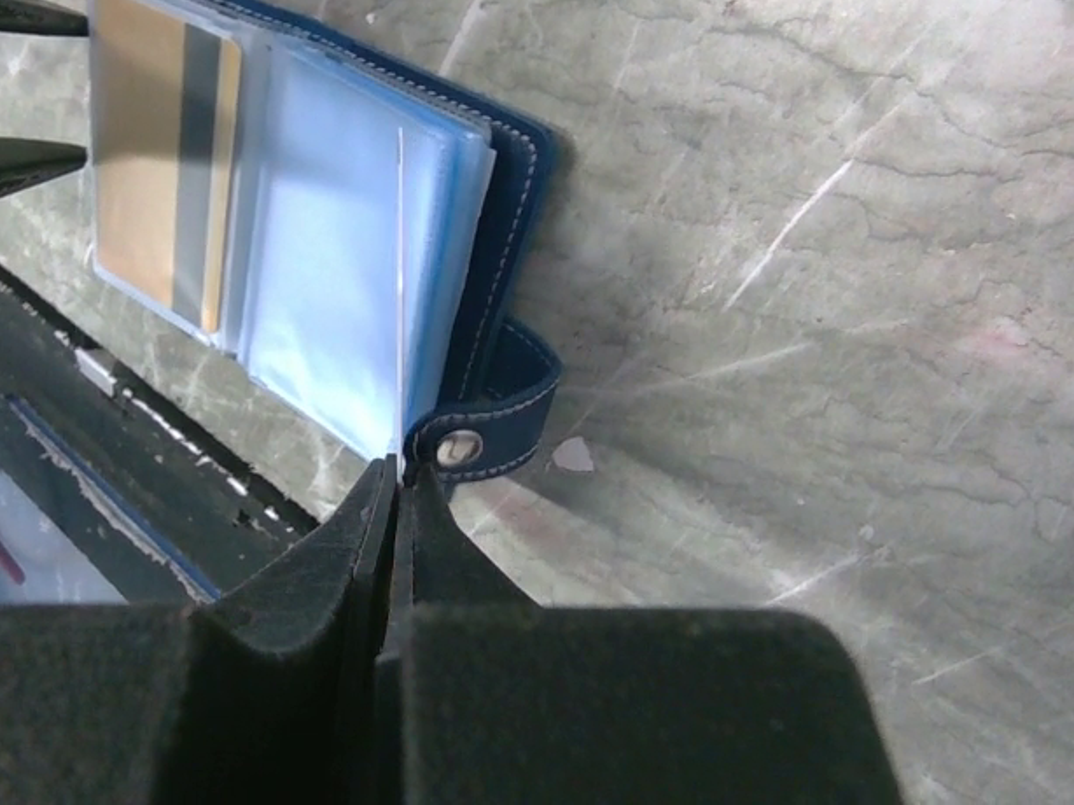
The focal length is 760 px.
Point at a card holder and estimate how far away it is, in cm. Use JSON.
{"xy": [418, 371], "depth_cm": 16.6}
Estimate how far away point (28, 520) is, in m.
0.414
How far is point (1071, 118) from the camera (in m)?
0.101
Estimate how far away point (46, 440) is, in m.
0.358
